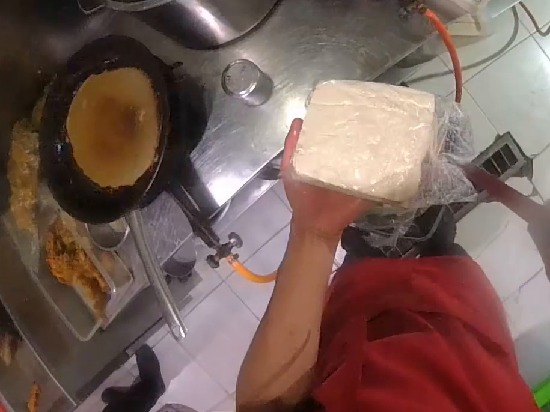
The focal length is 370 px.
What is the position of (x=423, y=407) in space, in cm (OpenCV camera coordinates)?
(10.0, 14.7, 22.4)

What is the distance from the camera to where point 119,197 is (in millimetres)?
655

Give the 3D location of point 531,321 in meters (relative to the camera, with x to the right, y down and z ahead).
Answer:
(1.011, 0.476, 1.180)

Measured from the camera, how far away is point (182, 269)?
1.18 meters

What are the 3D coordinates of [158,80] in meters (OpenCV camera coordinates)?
(-0.211, -0.212, 0.596)

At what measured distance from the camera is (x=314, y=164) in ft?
1.22

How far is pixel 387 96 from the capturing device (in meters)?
0.34

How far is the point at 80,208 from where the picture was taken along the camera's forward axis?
68.2 centimetres

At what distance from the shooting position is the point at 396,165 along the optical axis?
34.1 cm

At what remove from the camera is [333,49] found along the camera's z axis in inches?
26.67

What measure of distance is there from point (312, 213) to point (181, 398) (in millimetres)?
1517

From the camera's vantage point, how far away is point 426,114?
1.085ft

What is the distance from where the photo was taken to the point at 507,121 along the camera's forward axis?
3.896 feet
